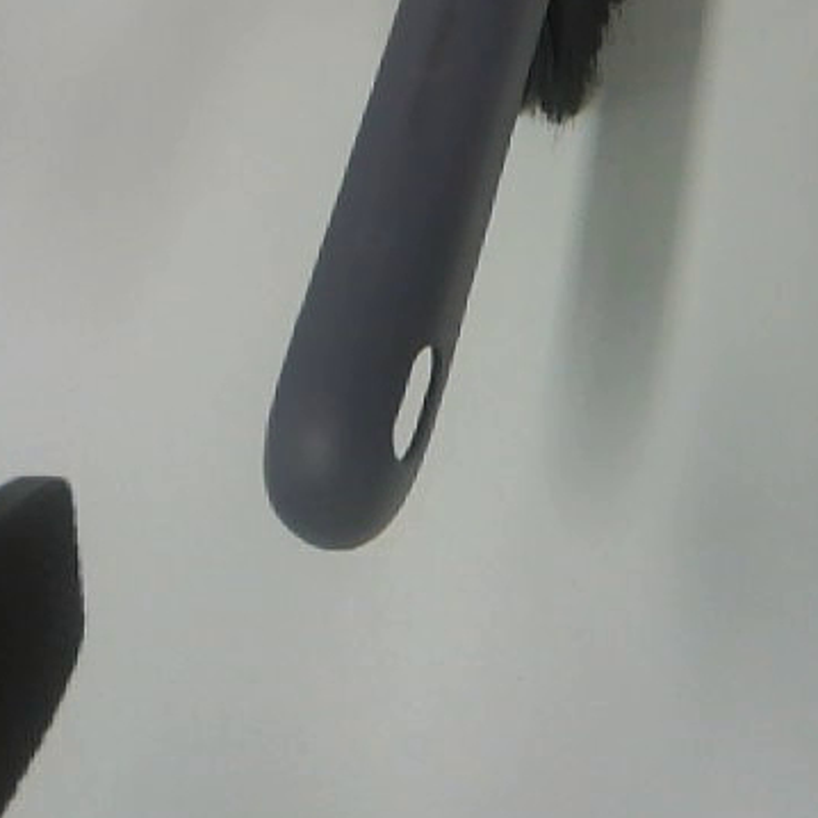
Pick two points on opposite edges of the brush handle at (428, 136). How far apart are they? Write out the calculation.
Physical size ≈ 2.9 cm
Endpoints: (363, 116), (504, 161)
Size in pixels = √((504 − 363)² + (161 − 116)²) = 148 px
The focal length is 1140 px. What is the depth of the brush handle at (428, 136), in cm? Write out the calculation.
Depth = focal length × physical size / size in pixels = 1140 × 2.9 / 148 = 22.3 cm
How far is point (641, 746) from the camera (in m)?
0.31
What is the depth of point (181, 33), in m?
0.39
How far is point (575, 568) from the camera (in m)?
0.33
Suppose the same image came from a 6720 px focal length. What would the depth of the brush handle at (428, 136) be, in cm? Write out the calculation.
Depth = focal length × physical size / size in pixels = 6720 × 2.9 / 148 = 131.7 cm
